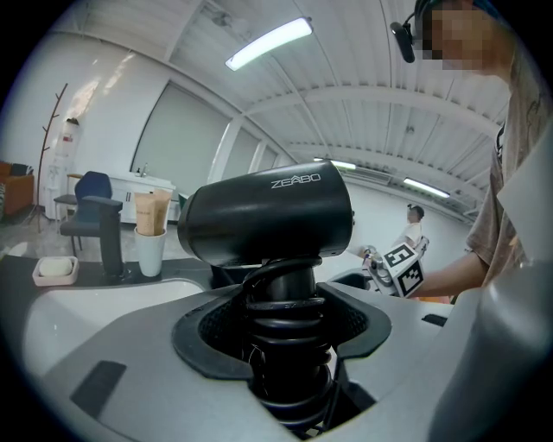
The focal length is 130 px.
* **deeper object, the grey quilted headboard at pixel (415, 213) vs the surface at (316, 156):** grey quilted headboard not found
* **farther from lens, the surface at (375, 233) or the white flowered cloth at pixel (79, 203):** no white flowered cloth in this image
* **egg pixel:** no egg in view
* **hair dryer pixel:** (268, 216)
